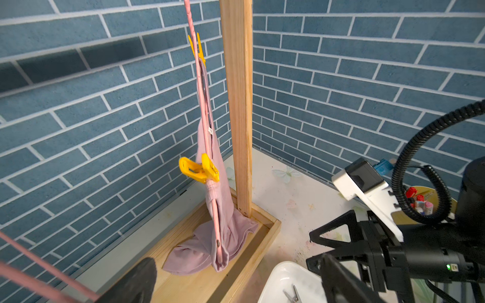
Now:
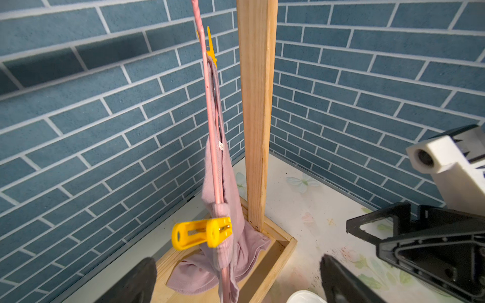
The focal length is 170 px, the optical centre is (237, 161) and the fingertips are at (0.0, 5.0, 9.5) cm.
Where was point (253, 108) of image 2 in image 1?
[237, 100]
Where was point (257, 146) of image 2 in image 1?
[242, 133]
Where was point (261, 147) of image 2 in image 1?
[245, 134]
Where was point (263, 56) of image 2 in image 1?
[242, 56]
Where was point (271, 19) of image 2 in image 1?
[247, 26]
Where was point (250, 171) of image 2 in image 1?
[237, 157]
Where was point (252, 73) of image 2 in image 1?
[235, 70]
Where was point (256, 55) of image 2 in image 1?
[237, 55]
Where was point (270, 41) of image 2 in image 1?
[248, 43]
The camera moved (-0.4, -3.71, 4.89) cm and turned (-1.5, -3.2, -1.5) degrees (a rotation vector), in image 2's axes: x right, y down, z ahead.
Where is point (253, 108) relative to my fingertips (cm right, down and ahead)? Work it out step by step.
Same point in image 1: (237, 100)
Lens distortion: small
Corrected for the turn = (237, 100) rotated by (1.5, 3.2, 1.5) degrees = (248, 95)
Disparity in y = 95 − 108 = -13 px
Pixels from centre = 95 − 161 = -66 px
Depth = (focal length × move down − pixels from centre × move ahead) ÷ disparity = (170 × (-3.71) − (-66) × 4.89) ÷ (-13) = (-630.7 − (-322.74)) ÷ (-13) = -307.96 ÷ (-13) = 23.7 cm
Right of the camera ≈ 2.3 cm
Down from the camera ≈ -6.9 cm
From the fingertips = (right, down, depth) − fingertips = (2.3, -6.9, 23.7) − (0.0, 5.0, 9.5) = (2.3, -11.9, 14.2) cm
Between the fingers? no
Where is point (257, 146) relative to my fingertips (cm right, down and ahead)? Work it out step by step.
Same point in image 1: (242, 133)
Lens distortion: small
Corrected for the turn = (242, 133) rotated by (1.5, 3.2, 1.5) degrees = (252, 129)
Disparity in y = 129 − 146 = -17 px
Pixels from centre = 129 − 161 = -32 px
Depth = (focal length × move down − pixels from centre × move ahead) ÷ disparity = (170 × (-3.71) − (-32) × 4.89) ÷ (-17) = (-630.7 − (-156.48)) ÷ (-17) = -474.22 ÷ (-17) = 27.9 cm
Right of the camera ≈ 3.4 cm
Down from the camera ≈ -2.3 cm
From the fingertips = (right, down, depth) − fingertips = (3.4, -2.3, 27.9) − (0.0, 5.0, 9.5) = (3.4, -7.3, 18.4) cm
Between the fingers? no
